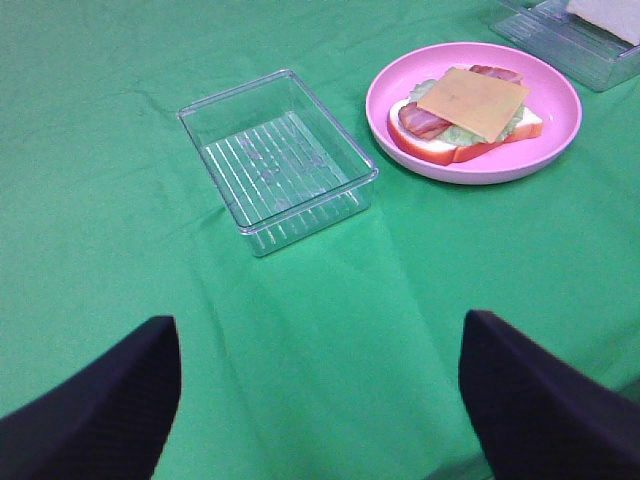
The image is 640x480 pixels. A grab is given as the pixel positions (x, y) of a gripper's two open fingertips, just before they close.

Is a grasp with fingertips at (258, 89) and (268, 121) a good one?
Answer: Yes

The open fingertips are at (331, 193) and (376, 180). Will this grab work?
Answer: No

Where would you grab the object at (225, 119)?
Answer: [[204, 196], [230, 185]]

